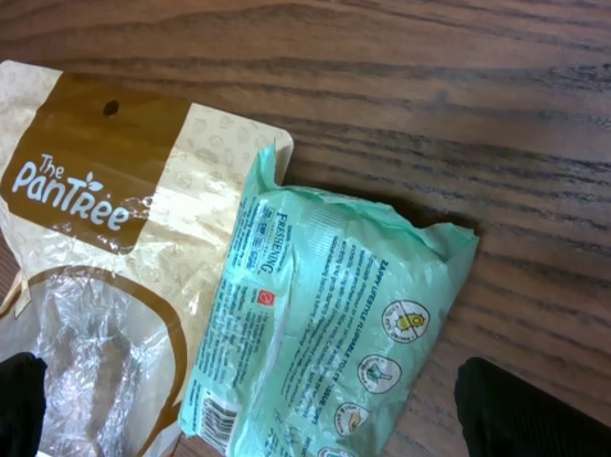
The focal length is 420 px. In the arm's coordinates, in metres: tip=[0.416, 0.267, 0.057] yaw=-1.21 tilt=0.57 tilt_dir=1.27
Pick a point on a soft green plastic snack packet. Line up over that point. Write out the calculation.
Soft green plastic snack packet: at (342, 282)
Where the gripper would land: (317, 326)
Error right in the picture ≈ 0.009 m
Error up in the picture ≈ 0.016 m
Picture right, in the arm's axes = (cos(yaw), sin(yaw)) = (cos(-1.21), sin(-1.21)) = (0.353, -0.936)
Picture up, in the arm's axes = (-sin(yaw), cos(yaw)) = (0.936, 0.353)
Move = error right × picture right + error up × picture up = 0.009 × (0.353, -0.936) + 0.016 × (0.936, 0.353) = (0.018, -0.003) m
New position = tip + move = (0.416, 0.267) + (0.018, -0.003) = (0.434, 0.264) m
Length of the move = √(0.018² + (-0.003)²) = 0.018 m
Lined up before moving (within 0.02 m)? 0.018 < 0.02, so yes
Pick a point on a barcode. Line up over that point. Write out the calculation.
Barcode: at (217, 416)
Where the gripper would land: (317, 326)
Error right in the picture ≈ -0.039 m
Error up in the picture ≈ -0.042 m
Picture right, in the arm's axes = (cos(yaw), sin(yaw)) = (cos(-1.21), sin(-1.21)) = (0.353, -0.936)
Picture up, in the arm's axes = (-sin(yaw), cos(yaw)) = (0.936, 0.353)
Move = error right × picture right + error up × picture up = -0.039 × (0.353, -0.936) + (-0.042) × (0.936, 0.353) = (-0.053, 0.022) m
New position = tip + move = (0.416, 0.267) + (-0.053, 0.022) = (0.363, 0.289) m
Length of the move = √((-0.053)² + 0.022²) = 0.057 m
Lined up before moving (within 0.02 m)? 0.057 ≥ 0.02, so no
